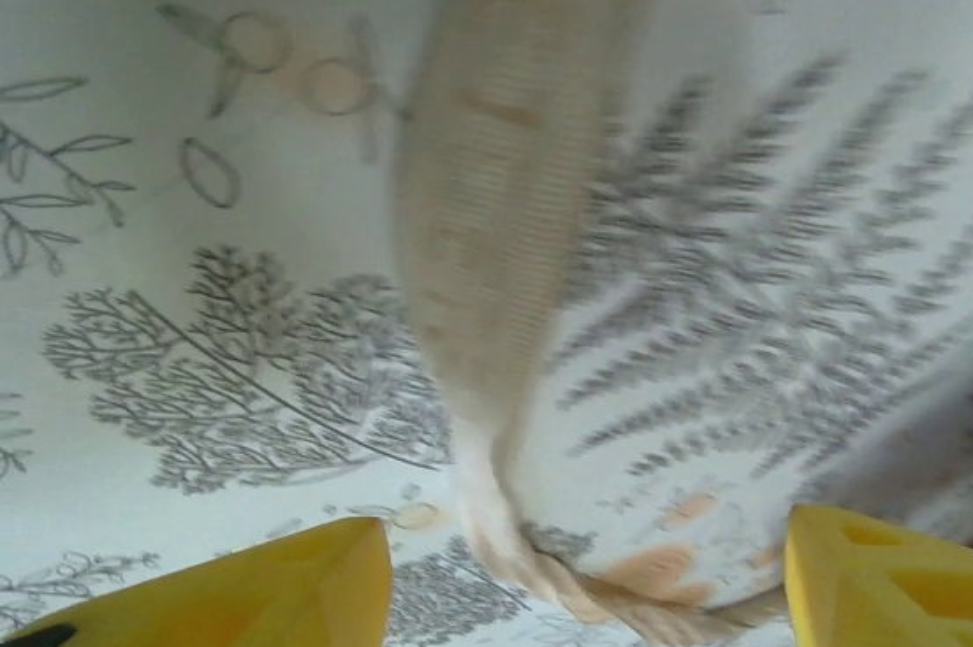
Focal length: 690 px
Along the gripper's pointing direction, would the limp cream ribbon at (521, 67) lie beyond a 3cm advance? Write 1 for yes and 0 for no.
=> 0
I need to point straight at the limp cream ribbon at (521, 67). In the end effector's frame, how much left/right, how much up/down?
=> 0.7cm to the left, 6.1cm up
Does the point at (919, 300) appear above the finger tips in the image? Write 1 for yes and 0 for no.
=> 1
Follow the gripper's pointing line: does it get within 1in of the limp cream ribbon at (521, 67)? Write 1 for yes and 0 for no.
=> 0
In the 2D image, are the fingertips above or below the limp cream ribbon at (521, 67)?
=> below
